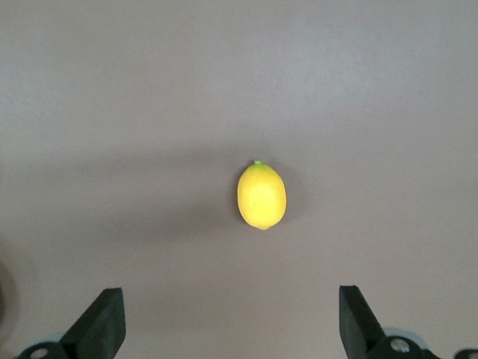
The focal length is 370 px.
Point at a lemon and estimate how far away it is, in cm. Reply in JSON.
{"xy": [261, 192], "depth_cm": 45.7}
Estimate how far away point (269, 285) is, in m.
0.529
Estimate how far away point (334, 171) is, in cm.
50.6
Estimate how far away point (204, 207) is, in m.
0.515
